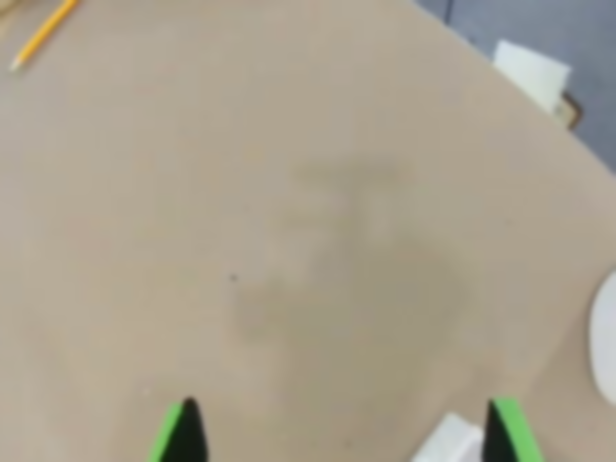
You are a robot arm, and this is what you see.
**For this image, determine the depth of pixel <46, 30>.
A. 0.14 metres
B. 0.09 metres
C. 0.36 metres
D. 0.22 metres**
C

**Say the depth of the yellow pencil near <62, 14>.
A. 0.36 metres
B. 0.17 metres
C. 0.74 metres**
A

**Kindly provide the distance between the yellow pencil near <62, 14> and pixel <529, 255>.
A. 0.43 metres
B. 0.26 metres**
A

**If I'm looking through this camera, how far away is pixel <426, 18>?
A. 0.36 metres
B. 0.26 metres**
A

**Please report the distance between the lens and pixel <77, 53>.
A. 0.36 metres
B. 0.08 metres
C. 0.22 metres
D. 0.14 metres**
A

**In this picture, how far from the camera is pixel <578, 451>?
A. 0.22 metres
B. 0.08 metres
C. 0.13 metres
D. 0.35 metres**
D

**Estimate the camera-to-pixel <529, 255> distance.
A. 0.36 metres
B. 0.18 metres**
A

